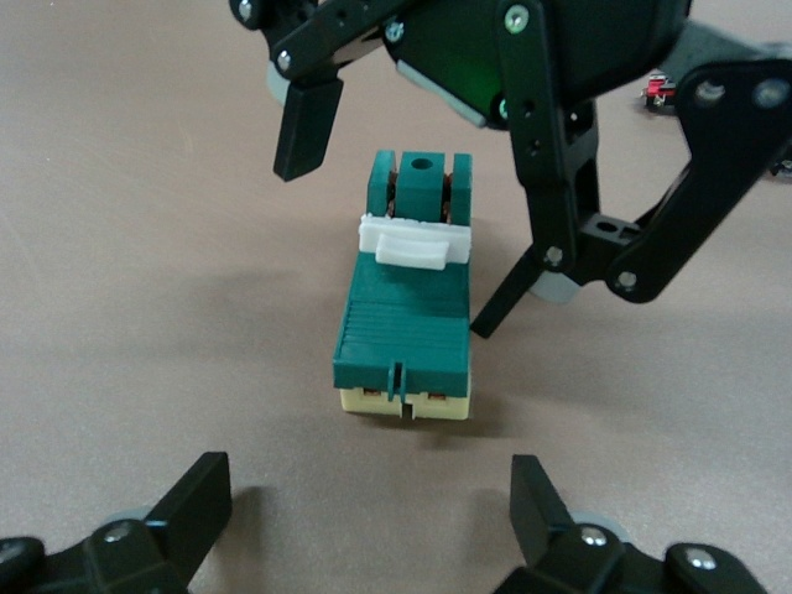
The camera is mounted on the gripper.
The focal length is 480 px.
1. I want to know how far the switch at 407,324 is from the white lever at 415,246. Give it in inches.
~1.0 inches
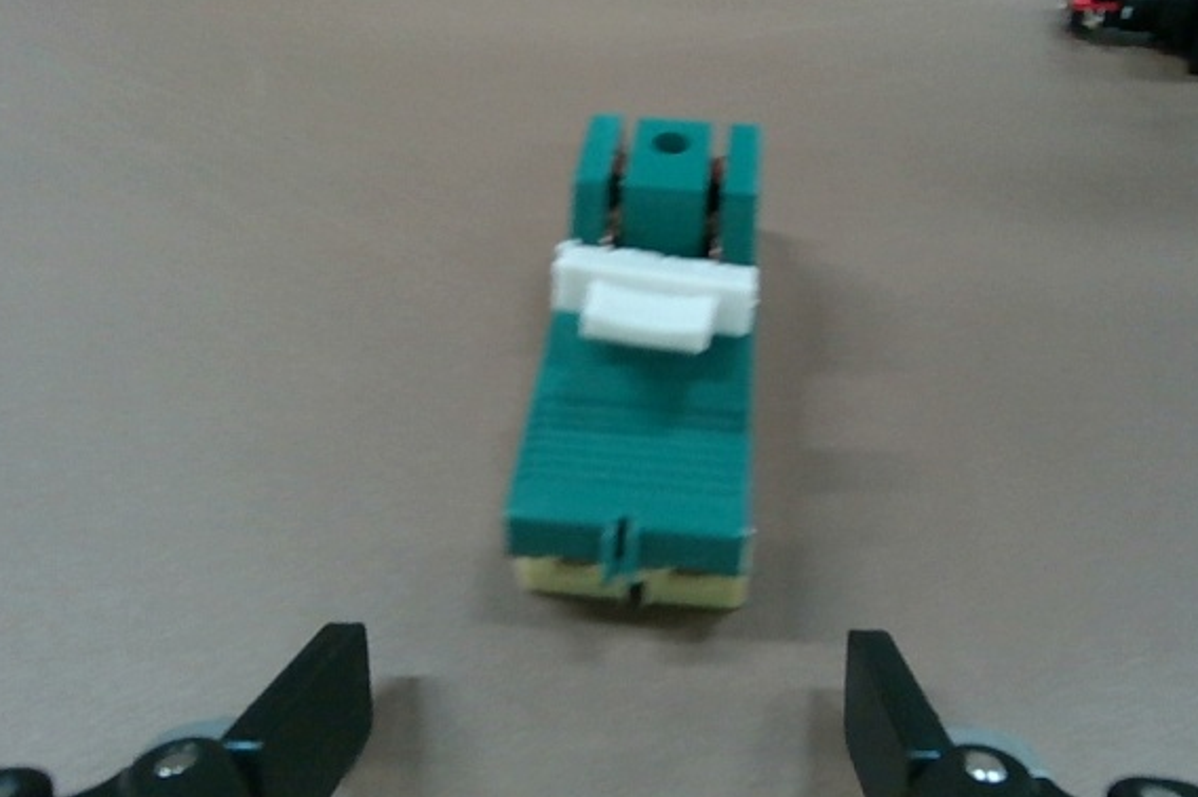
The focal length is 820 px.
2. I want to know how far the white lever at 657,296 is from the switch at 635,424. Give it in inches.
~1.0 inches
